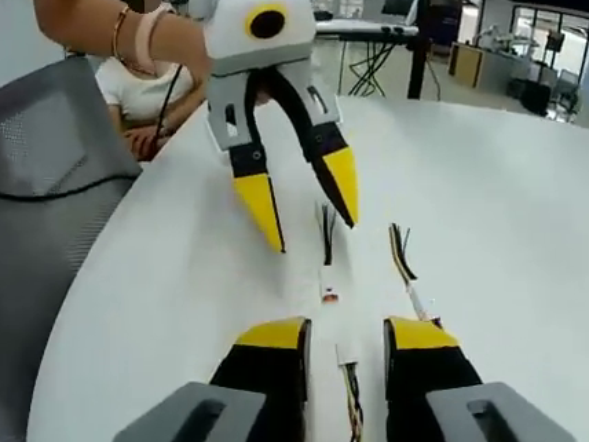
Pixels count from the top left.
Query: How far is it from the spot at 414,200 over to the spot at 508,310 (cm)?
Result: about 14.0 centimeters
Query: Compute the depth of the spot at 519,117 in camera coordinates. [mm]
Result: about 497 millimeters
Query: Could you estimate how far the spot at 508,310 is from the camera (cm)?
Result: about 15.6 centimeters
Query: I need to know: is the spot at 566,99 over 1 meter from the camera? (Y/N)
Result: Y
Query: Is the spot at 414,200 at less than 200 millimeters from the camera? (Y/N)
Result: N
